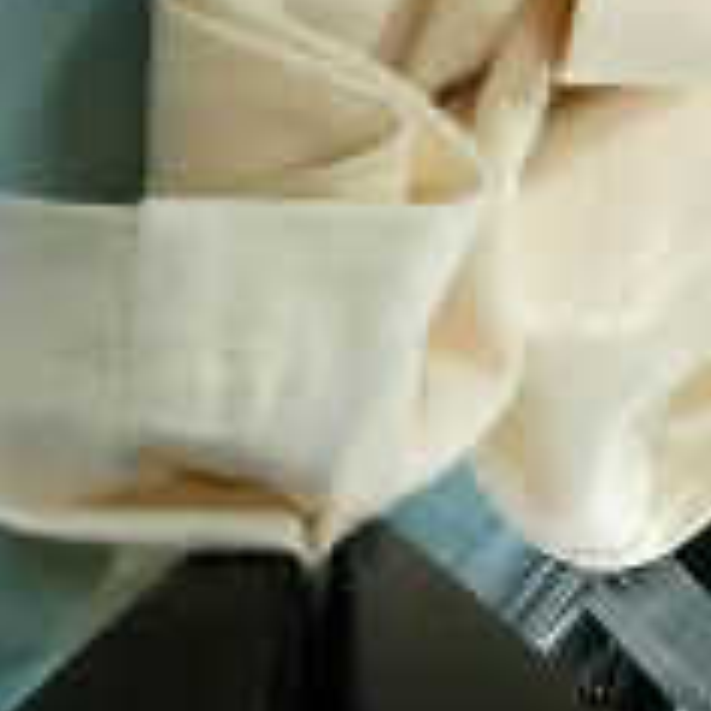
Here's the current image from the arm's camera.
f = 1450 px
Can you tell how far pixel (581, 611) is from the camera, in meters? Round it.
0.47 m
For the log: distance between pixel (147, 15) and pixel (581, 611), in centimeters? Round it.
35 cm
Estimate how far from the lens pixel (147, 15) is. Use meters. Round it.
0.16 m
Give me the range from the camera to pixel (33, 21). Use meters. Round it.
0.14 m
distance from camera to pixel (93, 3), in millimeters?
149 mm
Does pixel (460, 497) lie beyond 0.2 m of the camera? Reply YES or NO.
YES
